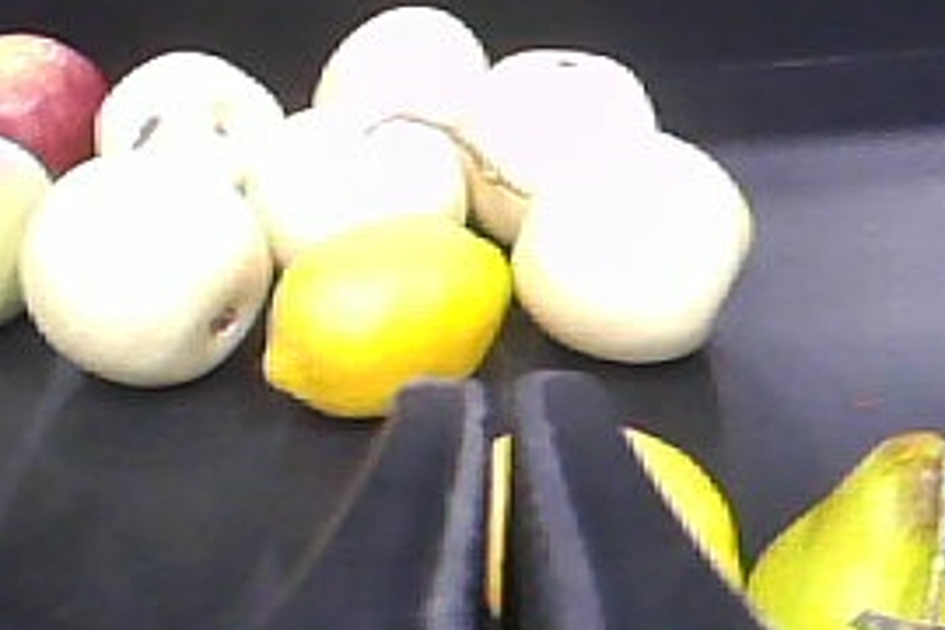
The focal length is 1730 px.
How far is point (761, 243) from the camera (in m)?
0.690
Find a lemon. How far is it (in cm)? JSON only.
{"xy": [383, 306], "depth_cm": 57.9}
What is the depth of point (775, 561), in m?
0.449
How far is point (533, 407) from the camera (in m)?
0.114
